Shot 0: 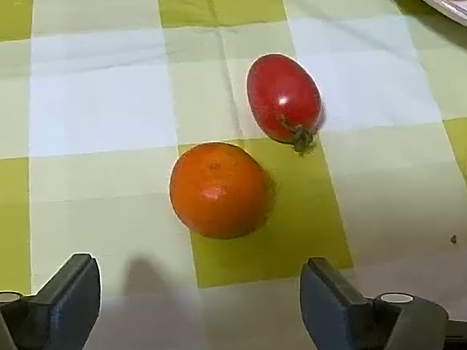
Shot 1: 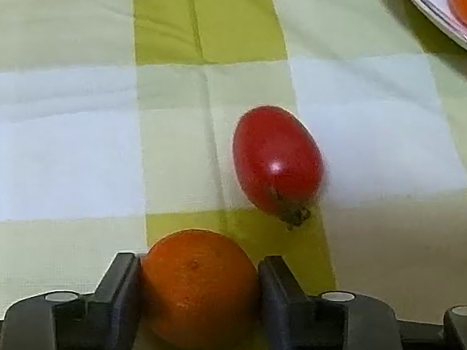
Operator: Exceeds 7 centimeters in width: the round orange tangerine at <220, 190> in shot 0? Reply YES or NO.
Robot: NO
